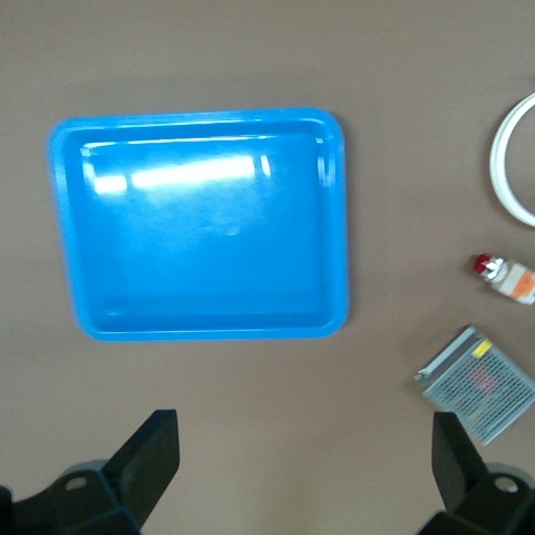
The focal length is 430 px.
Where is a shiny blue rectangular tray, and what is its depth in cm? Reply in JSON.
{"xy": [203, 220], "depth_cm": 52.1}
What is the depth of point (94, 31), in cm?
48.0
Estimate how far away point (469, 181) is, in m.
0.508
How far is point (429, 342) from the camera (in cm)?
55.0
